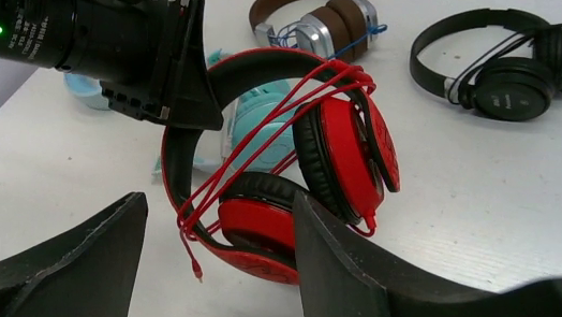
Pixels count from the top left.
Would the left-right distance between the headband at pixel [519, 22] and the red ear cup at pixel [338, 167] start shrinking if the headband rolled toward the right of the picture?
no
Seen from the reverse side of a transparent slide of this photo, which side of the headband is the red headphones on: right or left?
right
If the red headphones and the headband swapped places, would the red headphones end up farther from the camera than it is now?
yes
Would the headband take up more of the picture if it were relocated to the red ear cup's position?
yes
